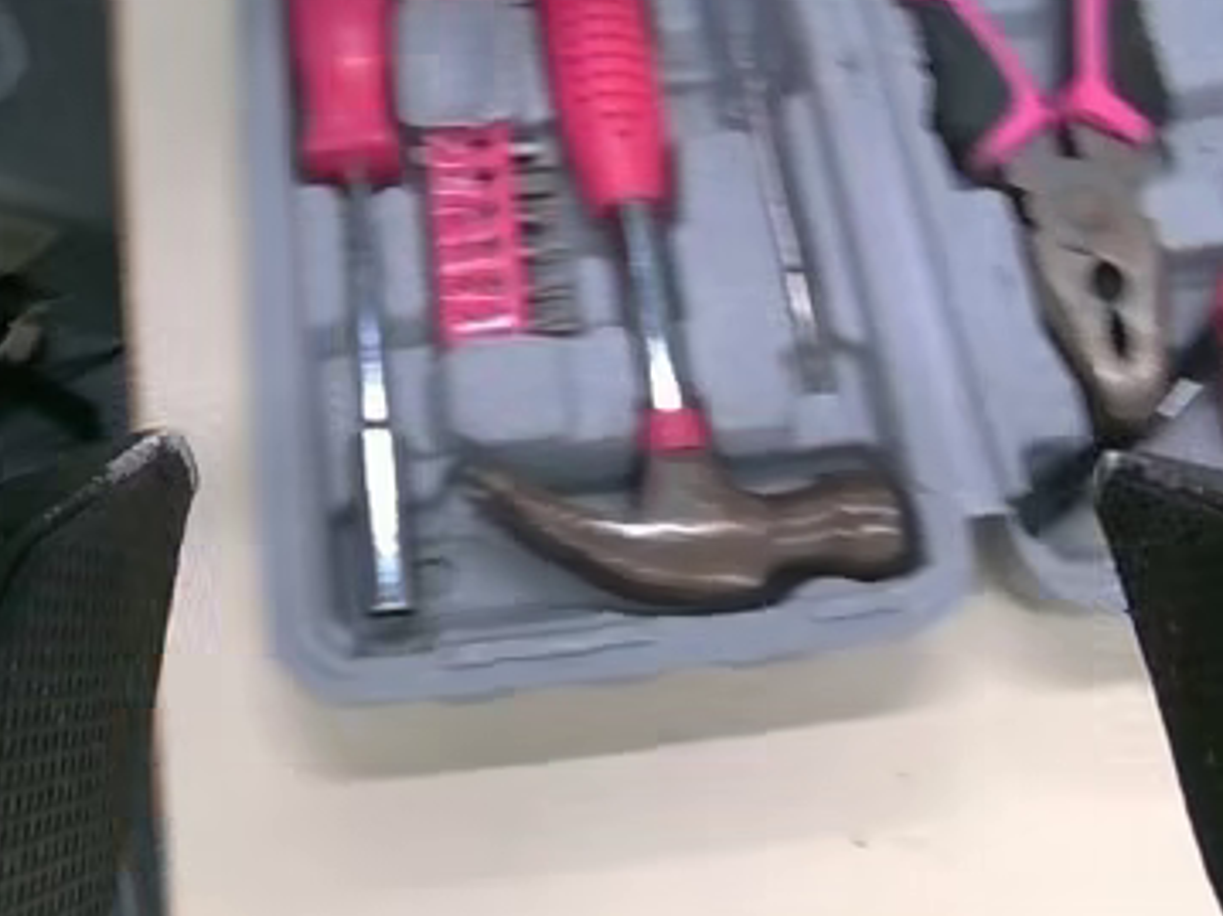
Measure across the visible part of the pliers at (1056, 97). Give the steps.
Actual span ~ 4.6 cm
Opposite edges: (940, 132), (1155, 68)
Span in pixels = sqrt((1155 - 940)**2 + (132 - 68)**2) = 224 px
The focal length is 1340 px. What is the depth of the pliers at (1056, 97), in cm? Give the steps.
Distance = focal length * actual span / span in pixels = 1340 * 4.6 / 224 = 27.5 cm
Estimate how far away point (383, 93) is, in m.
0.255
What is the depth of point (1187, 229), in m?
0.253
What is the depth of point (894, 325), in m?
0.237
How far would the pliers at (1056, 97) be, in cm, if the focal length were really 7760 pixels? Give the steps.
Distance = focal length * actual span / span in pixels = 7760 * 4.6 / 224 = 159.4 cm
